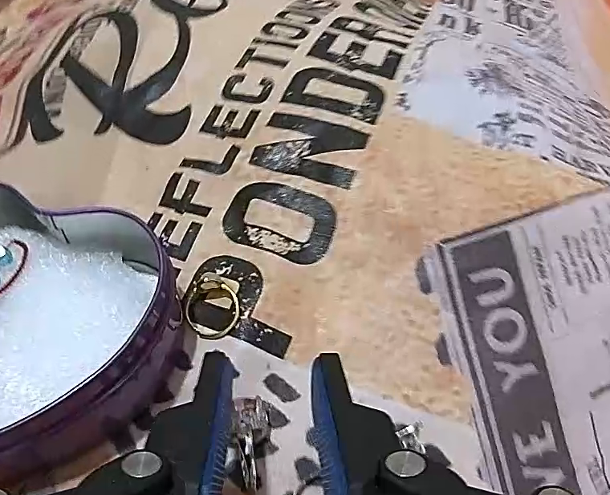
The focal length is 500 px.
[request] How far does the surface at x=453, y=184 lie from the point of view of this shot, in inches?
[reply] 7.2
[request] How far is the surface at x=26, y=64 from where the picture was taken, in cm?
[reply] 23.8
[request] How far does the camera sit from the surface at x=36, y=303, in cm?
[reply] 13.6
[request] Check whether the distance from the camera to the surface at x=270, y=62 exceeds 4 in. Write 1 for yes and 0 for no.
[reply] 1
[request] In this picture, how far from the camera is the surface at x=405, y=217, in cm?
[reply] 17.8
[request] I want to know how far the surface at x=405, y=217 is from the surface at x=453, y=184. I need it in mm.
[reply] 24
